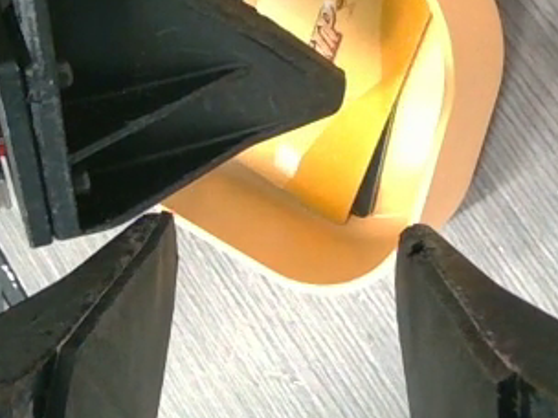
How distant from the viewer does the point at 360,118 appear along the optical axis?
23.4cm

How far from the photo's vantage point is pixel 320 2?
230 millimetres

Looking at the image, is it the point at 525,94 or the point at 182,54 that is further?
the point at 525,94

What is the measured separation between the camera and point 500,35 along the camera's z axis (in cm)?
20.0

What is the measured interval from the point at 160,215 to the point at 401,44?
102 millimetres

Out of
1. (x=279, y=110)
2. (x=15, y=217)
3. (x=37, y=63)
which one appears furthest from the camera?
(x=15, y=217)

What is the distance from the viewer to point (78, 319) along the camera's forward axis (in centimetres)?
9.6

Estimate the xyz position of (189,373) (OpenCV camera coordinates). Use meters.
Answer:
(-0.036, 0.066, 0.330)

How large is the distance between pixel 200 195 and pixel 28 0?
124 mm

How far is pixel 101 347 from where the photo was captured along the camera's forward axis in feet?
0.312

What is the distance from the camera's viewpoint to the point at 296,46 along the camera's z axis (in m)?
0.182

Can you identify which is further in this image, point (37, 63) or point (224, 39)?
point (224, 39)

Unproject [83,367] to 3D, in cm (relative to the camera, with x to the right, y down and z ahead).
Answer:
(-2.1, 1.7, 8.7)

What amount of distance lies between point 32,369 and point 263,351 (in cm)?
22.5

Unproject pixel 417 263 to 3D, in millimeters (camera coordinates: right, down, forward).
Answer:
(21, 8, 120)

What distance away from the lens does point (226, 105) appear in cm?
18.4

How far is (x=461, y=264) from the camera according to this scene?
118mm

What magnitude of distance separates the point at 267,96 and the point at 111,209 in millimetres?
45

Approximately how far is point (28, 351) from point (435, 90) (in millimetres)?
158

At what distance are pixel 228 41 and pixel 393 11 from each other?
0.066 meters

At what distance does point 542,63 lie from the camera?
0.205 m

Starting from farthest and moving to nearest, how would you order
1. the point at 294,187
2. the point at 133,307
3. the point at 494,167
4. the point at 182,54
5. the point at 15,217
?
the point at 15,217
the point at 294,187
the point at 494,167
the point at 182,54
the point at 133,307
